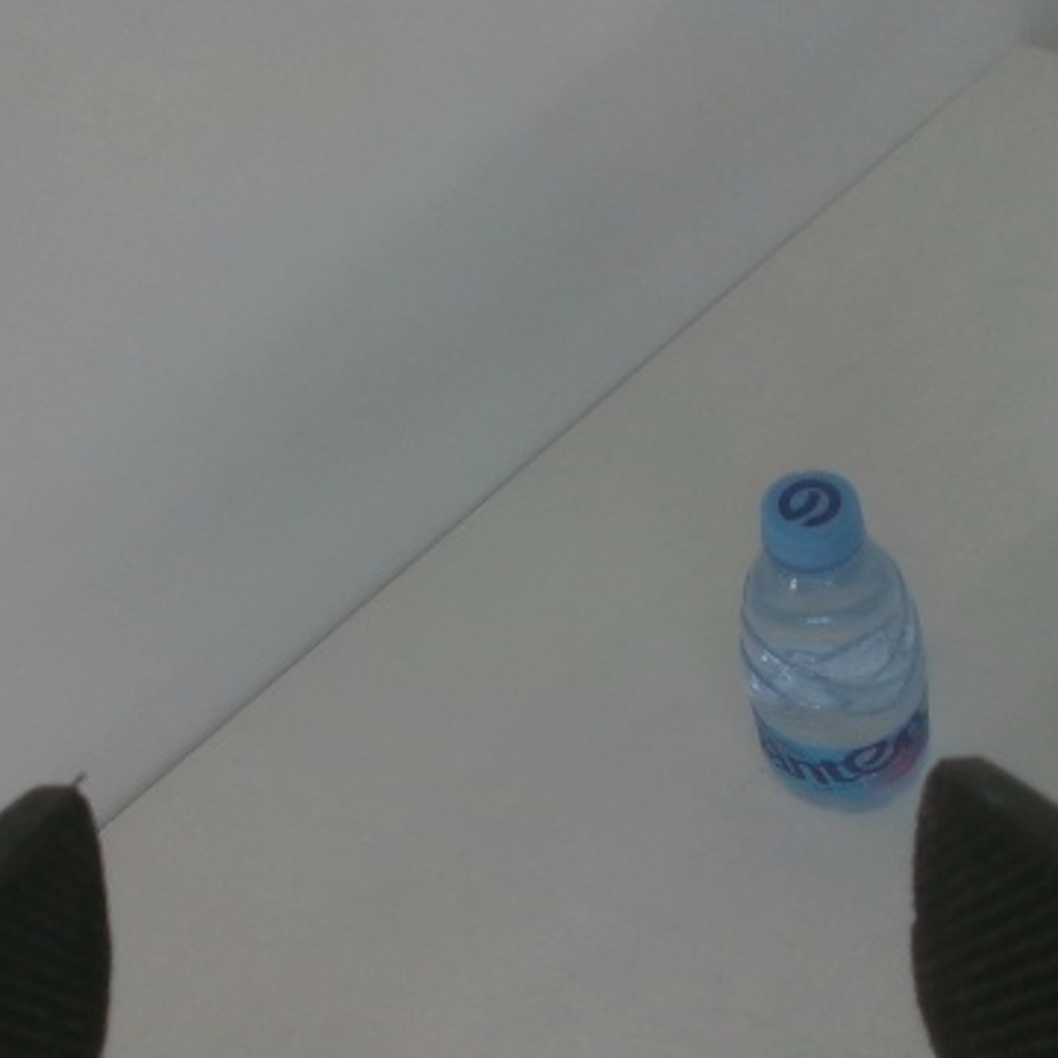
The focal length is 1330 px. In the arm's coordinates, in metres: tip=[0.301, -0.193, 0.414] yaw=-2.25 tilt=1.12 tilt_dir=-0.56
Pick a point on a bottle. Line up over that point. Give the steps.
Bottle: at (836, 648)
Going straight down, the gripper lands: below the picture
Gap right in the picture ≈ 0.046 m
Gap up in the picture ≈ 0.199 m
Picture right, in the arm's axes = (cos(yaw), sin(yaw)) = (cos(-2.25), sin(-2.25)) = (-0.628, -0.778)
Picture up, in the arm's axes = (-sin(yaw), cos(yaw)) = (0.778, -0.628)
Move = gap right · picture right + gap up · picture up = 0.046 · (-0.628, -0.778) + 0.199 · (0.778, -0.628) = (0.126, -0.161) m
Target = tip + move = (0.301, -0.193) + (0.126, -0.161) = (0.427, -0.354) m
Distance to move = √(0.126² + (-0.161)²) = 0.204 m
Lined up before the move (within 0.02 m)? 0.204 ≥ 0.02, so no
